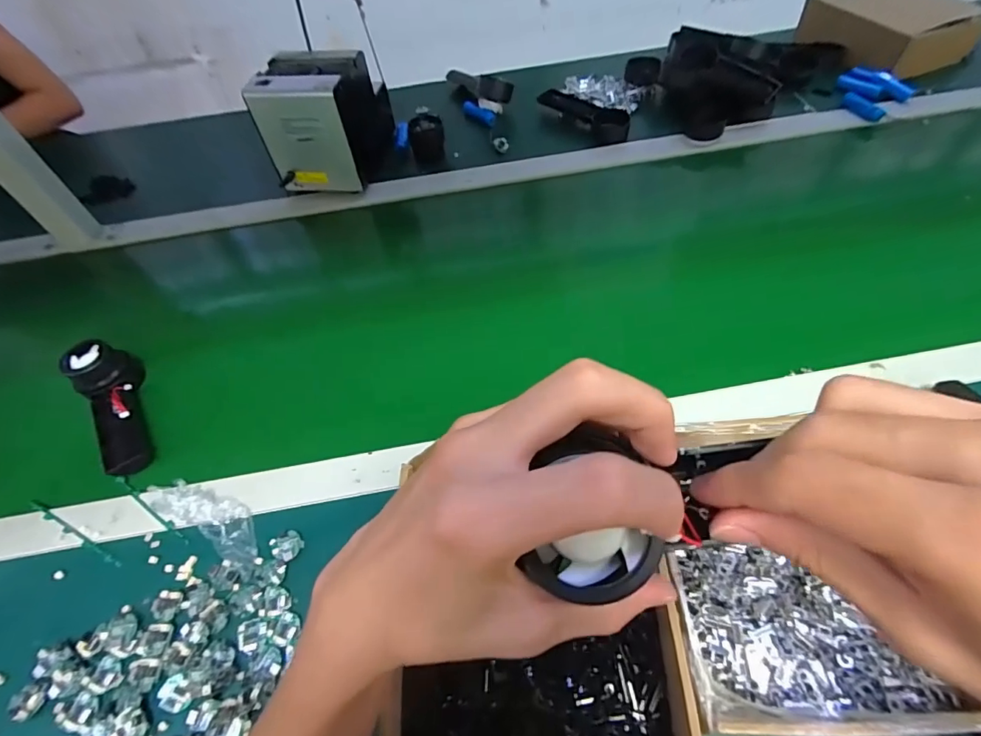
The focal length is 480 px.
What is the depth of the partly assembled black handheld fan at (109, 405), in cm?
50.0
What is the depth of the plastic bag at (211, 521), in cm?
42.4
